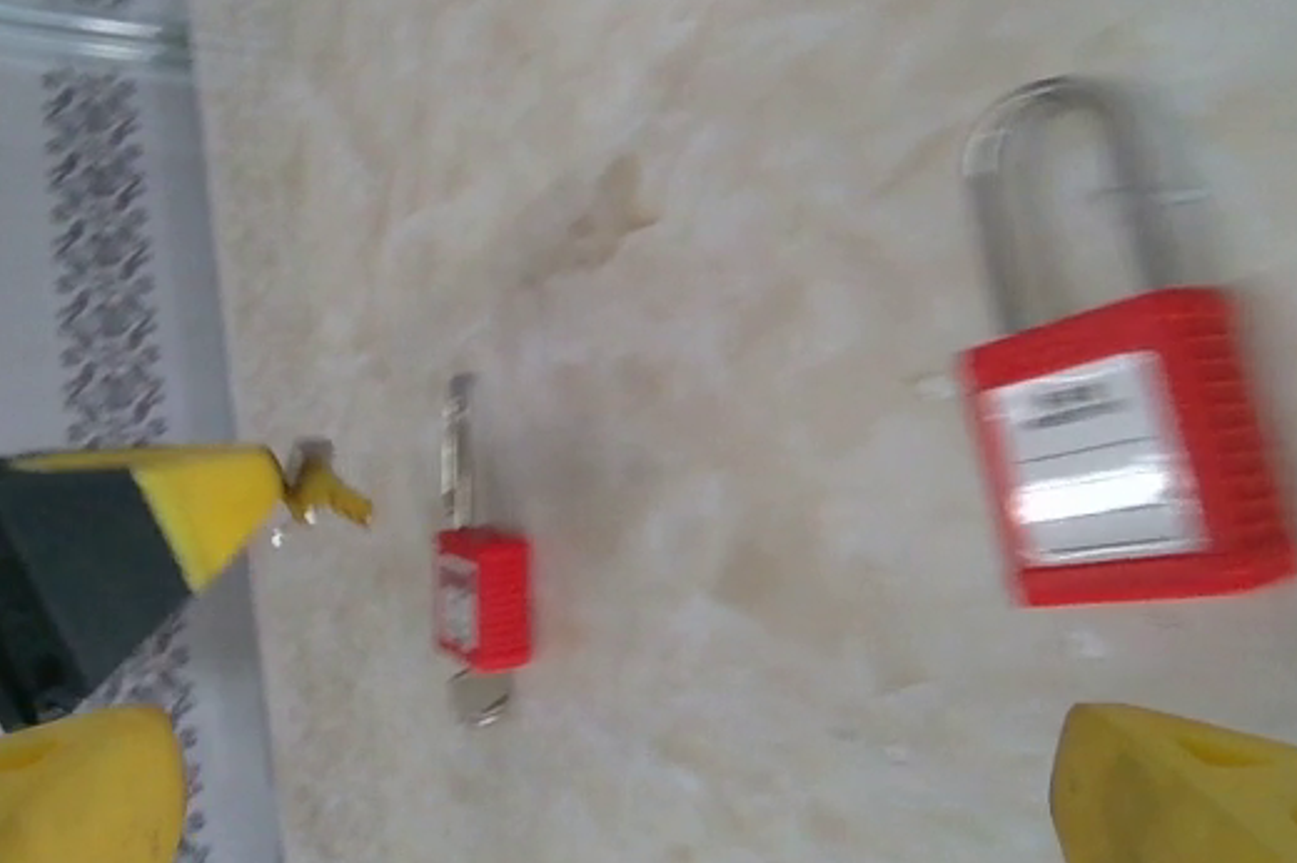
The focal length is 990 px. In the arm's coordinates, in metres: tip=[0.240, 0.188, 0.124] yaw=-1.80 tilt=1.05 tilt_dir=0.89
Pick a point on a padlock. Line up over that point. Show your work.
Padlock: pixel (1123, 445)
Spot straight below the gripper: (1156, 600)
Offset right in the picture ≈ -0.005 m
Offset up in the picture ≈ 0.022 m
Picture right, in the arm's axes = (cos(yaw), sin(yaw)) = (cos(-1.80), sin(-1.80)) = (-0.227, -0.974)
Picture up, in the arm's axes = (-sin(yaw), cos(yaw)) = (0.974, -0.227)
Move = offset right · picture right + offset up · picture up = -0.005 · (-0.227, -0.974) + 0.022 · (0.974, -0.227) = (0.023, 0.000) m
Target = tip + move = (0.240, 0.188) + (0.023, 0.000) = (0.263, 0.188) m
Length of the move = √(0.023² + 0.000²) = 0.023 m
Lined up to begin with (within 0.02 m)? 0.023 ≥ 0.02, so no
